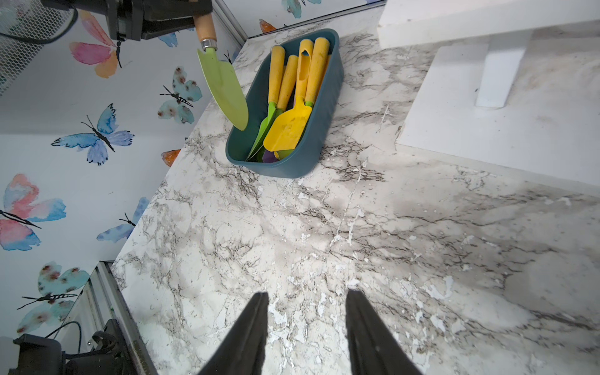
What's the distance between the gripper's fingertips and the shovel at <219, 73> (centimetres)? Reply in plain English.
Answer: 25.8 centimeters.
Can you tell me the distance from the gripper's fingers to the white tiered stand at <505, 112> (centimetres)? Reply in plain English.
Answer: Roughly 27.3 centimeters.
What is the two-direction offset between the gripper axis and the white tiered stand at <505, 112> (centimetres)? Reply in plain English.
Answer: It's 21.0 centimeters right and 5.4 centimeters up in the gripper's frame.
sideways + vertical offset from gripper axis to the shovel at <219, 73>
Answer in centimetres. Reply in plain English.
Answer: To line the gripper up with the shovel at <219, 73> in its own frame, it should move 10.1 centimeters left and 8.8 centimeters up.
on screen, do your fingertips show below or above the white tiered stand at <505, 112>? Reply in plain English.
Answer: In the photo, the fingertips are below the white tiered stand at <505, 112>.
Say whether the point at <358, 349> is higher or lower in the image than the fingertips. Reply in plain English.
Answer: In the image, the point at <358, 349> appears lower than the fingertips.
